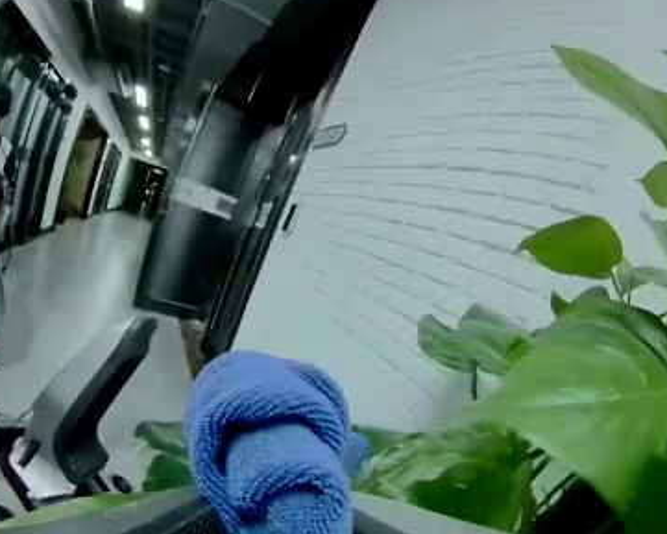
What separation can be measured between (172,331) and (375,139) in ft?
9.96

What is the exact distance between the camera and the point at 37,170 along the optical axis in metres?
3.23

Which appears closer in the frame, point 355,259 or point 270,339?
point 355,259

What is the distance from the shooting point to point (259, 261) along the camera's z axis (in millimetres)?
1745

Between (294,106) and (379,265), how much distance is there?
7.553 ft

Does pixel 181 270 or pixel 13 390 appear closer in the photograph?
pixel 13 390

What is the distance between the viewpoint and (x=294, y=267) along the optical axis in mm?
1408

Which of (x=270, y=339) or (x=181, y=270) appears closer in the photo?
(x=270, y=339)

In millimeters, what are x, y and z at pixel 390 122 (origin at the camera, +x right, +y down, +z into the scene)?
(250, -606, 1193)

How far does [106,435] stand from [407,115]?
98.21 inches

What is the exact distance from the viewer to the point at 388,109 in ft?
4.05

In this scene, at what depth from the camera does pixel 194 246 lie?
3.24 meters

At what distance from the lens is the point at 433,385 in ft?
2.27

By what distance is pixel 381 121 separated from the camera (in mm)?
1250

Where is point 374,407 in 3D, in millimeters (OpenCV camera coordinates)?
(139, 418, 788)

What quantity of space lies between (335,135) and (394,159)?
1.787 ft

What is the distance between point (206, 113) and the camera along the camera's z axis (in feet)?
9.86

